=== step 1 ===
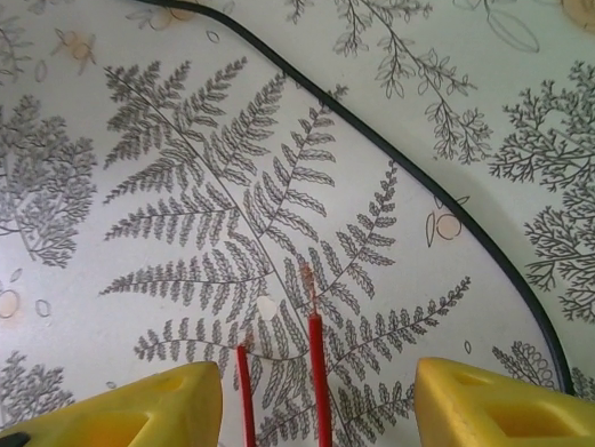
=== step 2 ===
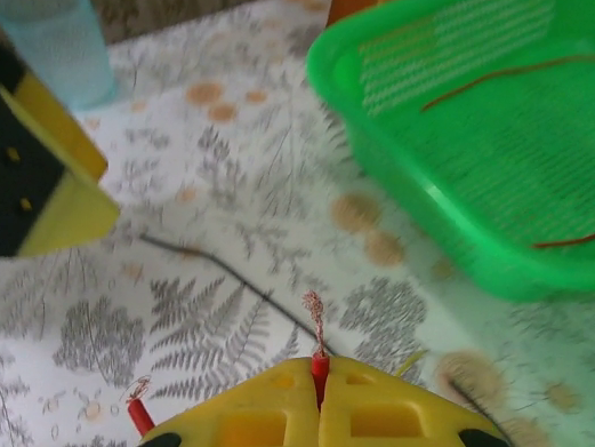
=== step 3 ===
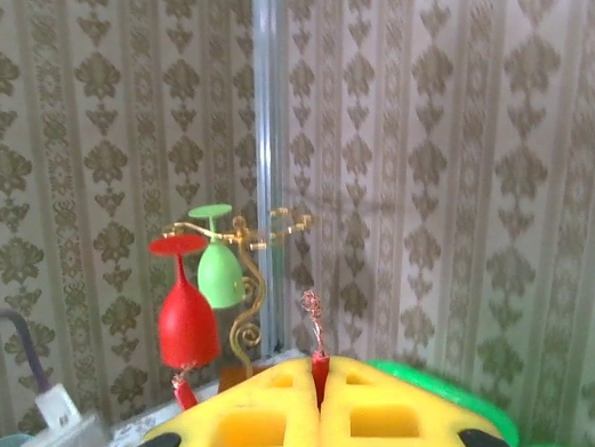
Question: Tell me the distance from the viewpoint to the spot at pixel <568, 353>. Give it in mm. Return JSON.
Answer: {"answer_mm": 560}

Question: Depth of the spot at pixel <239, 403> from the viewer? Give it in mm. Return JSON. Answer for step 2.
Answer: {"answer_mm": 73}

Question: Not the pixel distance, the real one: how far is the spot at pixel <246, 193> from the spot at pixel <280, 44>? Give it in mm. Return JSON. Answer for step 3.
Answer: {"answer_mm": 304}

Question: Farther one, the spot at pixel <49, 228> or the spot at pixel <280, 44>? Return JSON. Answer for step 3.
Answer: {"answer": "spot at pixel <280, 44>"}

